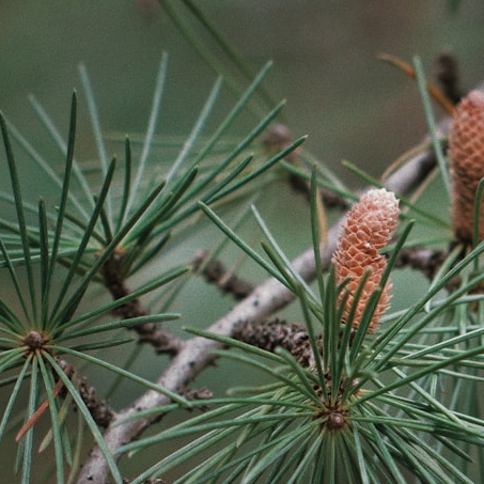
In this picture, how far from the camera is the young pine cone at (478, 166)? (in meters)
0.176

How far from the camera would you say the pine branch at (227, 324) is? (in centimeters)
17.2

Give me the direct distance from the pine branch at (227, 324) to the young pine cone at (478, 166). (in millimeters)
47

